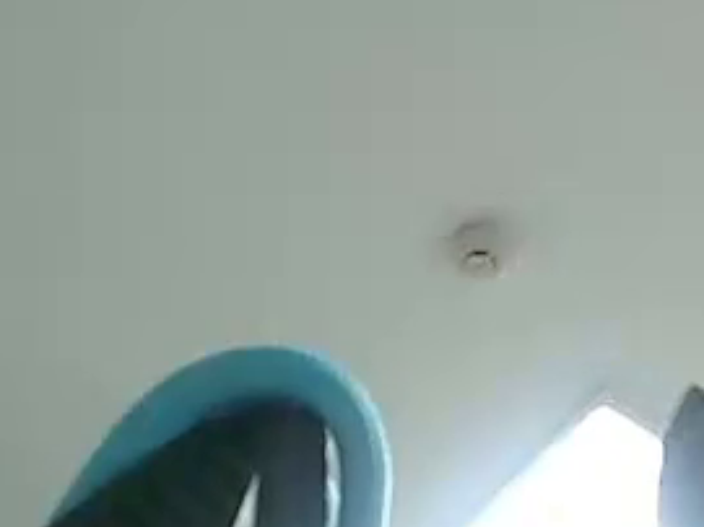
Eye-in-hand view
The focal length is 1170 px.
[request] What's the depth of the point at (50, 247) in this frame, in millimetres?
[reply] ~1359 mm
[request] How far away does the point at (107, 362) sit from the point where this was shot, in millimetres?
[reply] ~1416 mm
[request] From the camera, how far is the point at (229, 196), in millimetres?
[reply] ~1292 mm
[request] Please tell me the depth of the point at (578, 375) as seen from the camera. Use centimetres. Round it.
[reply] ~132 cm
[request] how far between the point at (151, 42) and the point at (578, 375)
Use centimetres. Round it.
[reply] ~60 cm
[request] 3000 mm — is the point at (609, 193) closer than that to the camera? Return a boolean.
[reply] true
